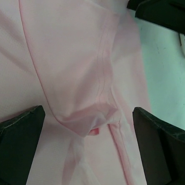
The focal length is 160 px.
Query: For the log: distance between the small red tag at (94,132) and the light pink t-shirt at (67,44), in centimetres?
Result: About 11.1 centimetres.
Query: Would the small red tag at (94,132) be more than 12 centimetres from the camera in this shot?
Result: Yes.
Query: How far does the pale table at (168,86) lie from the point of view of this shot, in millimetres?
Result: About 367 millimetres.
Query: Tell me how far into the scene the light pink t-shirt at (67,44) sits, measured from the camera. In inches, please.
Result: About 7.2 inches.
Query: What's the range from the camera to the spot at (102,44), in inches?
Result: About 8.7 inches.
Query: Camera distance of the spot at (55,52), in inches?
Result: About 6.8 inches.
